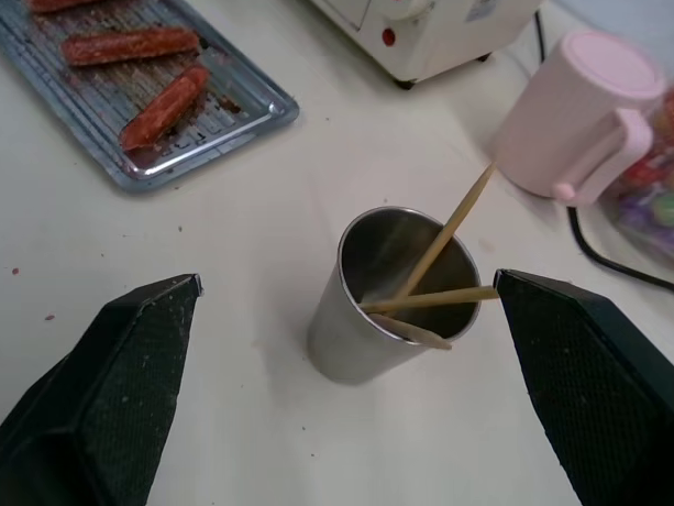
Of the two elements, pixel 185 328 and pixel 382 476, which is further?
pixel 382 476

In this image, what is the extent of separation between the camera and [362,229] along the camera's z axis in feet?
0.635

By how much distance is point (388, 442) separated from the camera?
8.96 inches

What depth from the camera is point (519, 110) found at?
350mm

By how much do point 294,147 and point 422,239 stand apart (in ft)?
0.532

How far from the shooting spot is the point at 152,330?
76 millimetres

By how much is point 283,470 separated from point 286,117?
24.1 centimetres

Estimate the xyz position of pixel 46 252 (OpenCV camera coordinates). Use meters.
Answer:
(-0.155, 0.000, 0.228)

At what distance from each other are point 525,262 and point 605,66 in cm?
14.9

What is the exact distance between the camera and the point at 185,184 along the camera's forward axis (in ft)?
0.922

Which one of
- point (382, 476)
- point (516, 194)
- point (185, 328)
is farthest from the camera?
point (516, 194)

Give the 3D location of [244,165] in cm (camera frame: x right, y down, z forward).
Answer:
(-6.5, -6.2, 30.5)

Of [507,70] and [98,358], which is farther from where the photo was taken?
[507,70]

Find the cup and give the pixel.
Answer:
(387, 299)

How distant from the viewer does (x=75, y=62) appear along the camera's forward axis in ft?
0.918

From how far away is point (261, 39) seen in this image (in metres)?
0.385

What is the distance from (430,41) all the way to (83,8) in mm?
269

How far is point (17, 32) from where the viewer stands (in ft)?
0.948
